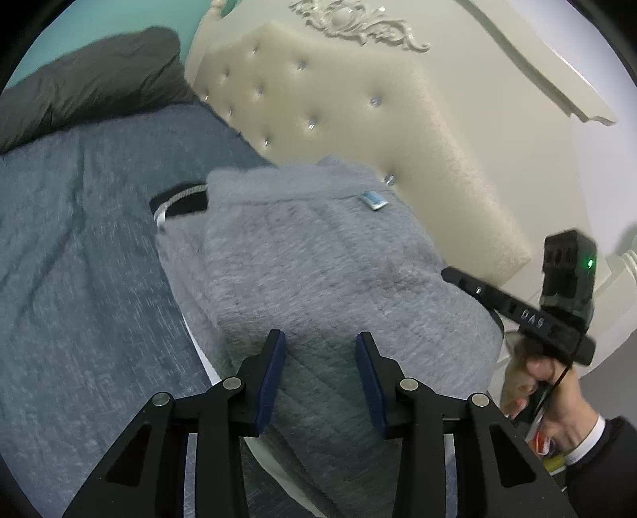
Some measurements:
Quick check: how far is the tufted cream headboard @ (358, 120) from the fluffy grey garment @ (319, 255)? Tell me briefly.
About 12.7 inches.
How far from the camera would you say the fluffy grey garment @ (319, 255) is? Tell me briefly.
About 6.1 inches from the camera.
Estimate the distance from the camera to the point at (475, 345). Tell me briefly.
5.3 inches or so.
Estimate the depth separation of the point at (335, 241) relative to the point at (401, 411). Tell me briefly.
Looks like 3.7 inches.
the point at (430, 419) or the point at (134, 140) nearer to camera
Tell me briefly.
That would be the point at (430, 419).
